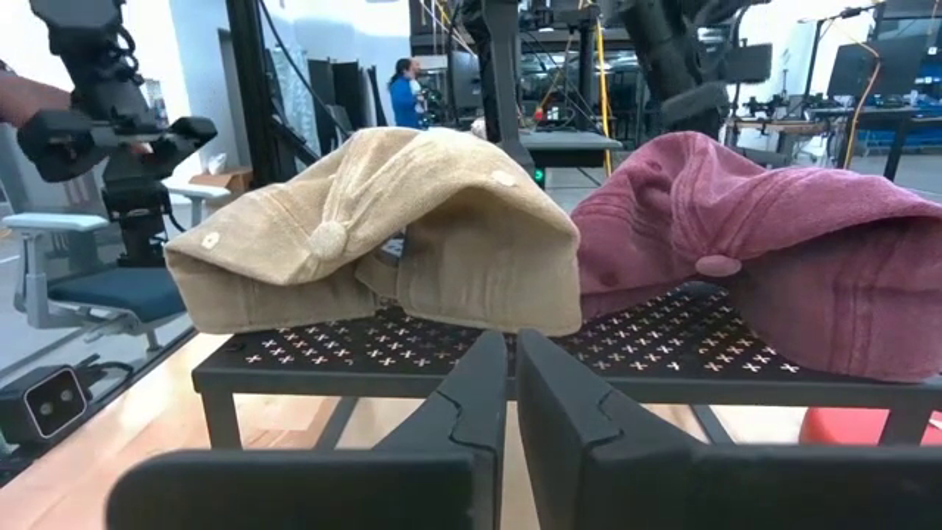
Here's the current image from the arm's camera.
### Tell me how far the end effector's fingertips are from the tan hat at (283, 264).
It's 0.140 meters.

